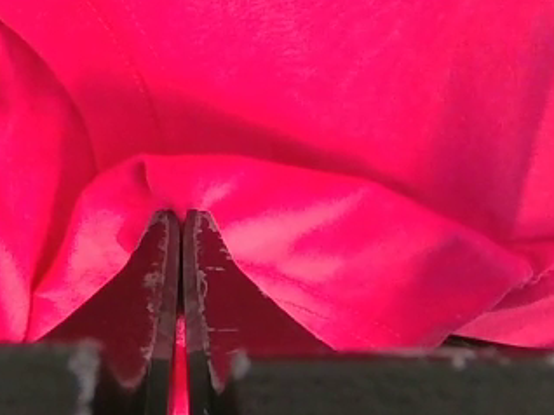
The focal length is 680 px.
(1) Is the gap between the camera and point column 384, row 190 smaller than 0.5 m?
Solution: Yes.
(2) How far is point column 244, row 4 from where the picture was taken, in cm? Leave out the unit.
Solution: 17.2
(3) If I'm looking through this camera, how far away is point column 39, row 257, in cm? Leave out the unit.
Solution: 17.8
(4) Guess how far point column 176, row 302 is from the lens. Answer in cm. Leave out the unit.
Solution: 9.8
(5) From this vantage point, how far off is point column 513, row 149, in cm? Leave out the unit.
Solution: 24.3
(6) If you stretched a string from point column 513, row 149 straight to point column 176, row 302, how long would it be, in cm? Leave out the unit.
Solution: 17.7
